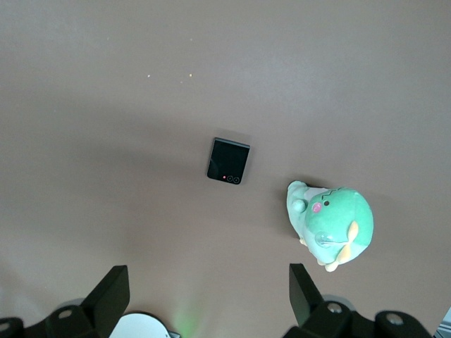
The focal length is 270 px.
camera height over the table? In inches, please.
It's 21.4 inches up.

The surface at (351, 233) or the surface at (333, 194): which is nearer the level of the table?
The surface at (333, 194) is lower.

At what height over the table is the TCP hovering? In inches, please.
The drop is 15.7 inches.

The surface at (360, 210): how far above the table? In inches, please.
Its height is 6.5 inches.

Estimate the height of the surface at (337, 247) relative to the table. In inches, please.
Its height is 7.0 inches.

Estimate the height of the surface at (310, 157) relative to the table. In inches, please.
It's 0.0 inches up.

